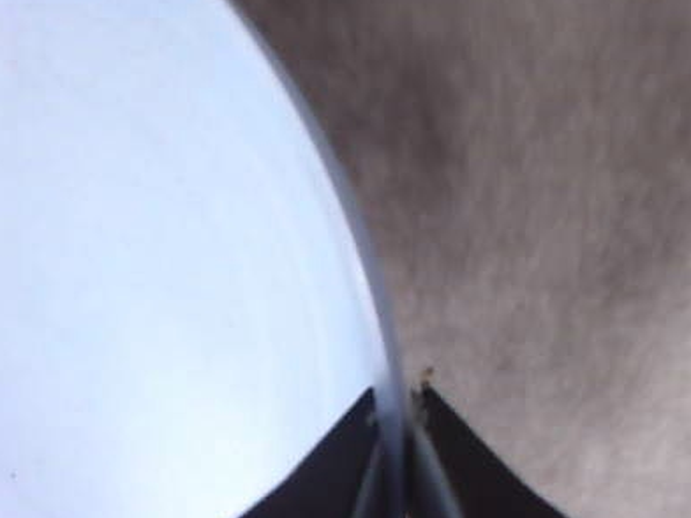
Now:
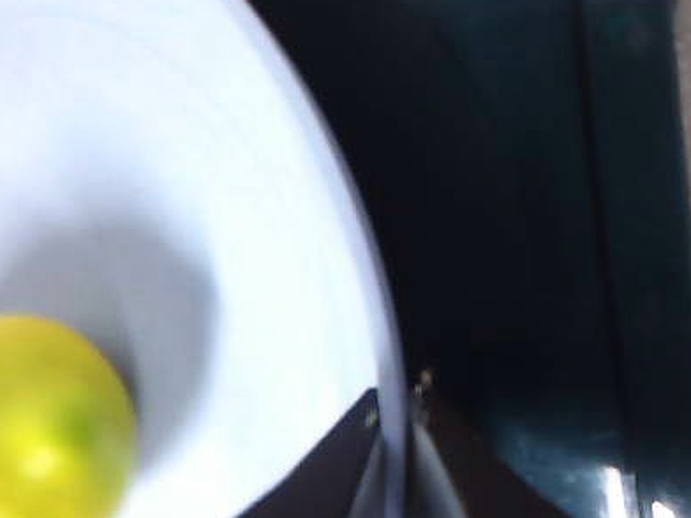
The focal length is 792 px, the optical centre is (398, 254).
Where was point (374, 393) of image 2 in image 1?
on the gripper
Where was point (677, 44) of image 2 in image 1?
out of view
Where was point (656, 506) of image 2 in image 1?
out of view
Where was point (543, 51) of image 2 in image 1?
out of view
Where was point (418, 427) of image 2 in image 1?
on the gripper
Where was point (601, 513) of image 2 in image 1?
out of view
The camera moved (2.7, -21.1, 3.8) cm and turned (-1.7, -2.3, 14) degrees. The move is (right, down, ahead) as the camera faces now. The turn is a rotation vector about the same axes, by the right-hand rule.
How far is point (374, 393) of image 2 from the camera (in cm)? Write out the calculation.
Same point in image 1: it moves with the camera, so can't triangulate
Depth ≈ 12.5 cm
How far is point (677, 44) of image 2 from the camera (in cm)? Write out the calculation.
Same point in image 1: out of view, so can't triangulate
Depth ≈ 11.8 cm
